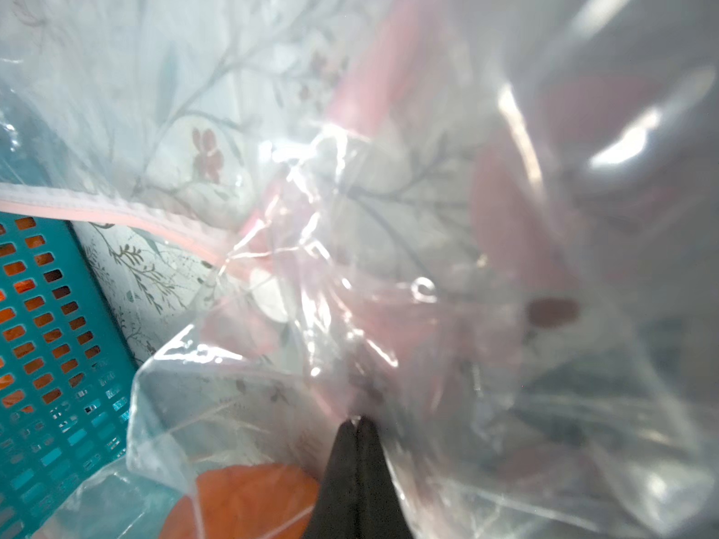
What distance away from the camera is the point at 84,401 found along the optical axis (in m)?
0.21

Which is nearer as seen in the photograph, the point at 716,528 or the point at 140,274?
the point at 716,528

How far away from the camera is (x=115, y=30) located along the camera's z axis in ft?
0.32

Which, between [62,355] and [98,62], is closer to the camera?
[98,62]

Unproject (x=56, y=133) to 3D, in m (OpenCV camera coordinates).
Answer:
(-0.156, -0.066, 0.158)

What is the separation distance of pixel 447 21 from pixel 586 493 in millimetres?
88

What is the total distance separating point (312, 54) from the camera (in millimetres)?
62

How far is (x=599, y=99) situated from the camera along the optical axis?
0.04 metres

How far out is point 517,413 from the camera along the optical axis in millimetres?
66

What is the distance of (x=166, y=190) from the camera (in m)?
0.12

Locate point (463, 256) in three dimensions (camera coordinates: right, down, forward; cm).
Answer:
(2.0, -0.2, 6.0)

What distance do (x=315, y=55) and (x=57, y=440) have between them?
0.27 m

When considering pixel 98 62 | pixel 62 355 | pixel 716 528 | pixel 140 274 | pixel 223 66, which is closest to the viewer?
pixel 716 528

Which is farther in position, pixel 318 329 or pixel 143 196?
pixel 143 196

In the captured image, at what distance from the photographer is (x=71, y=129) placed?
0.14 meters

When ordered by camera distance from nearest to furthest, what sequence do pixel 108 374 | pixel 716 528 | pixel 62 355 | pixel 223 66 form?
1. pixel 716 528
2. pixel 223 66
3. pixel 62 355
4. pixel 108 374

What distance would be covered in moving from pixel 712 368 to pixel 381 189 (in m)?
0.06

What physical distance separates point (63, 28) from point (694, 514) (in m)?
0.22

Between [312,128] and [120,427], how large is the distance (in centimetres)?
26.6

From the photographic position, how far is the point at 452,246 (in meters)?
0.06

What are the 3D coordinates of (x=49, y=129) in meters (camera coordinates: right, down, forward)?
(-0.162, -0.069, 0.161)

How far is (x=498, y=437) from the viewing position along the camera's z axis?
0.07m

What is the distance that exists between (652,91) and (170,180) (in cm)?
12.9
